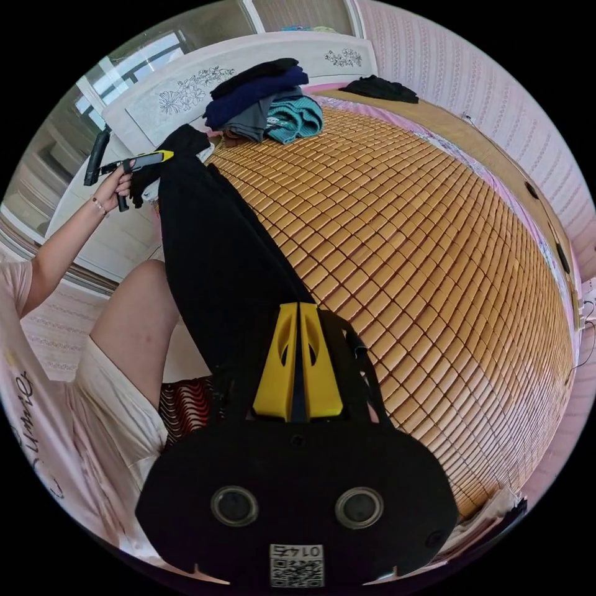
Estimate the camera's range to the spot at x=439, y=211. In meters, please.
0.293 m

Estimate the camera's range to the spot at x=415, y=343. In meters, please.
0.240 m

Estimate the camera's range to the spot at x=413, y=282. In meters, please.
0.263 m

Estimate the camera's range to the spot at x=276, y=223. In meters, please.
0.324 m

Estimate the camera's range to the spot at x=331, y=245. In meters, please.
0.294 m

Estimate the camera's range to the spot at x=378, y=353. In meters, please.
0.245 m

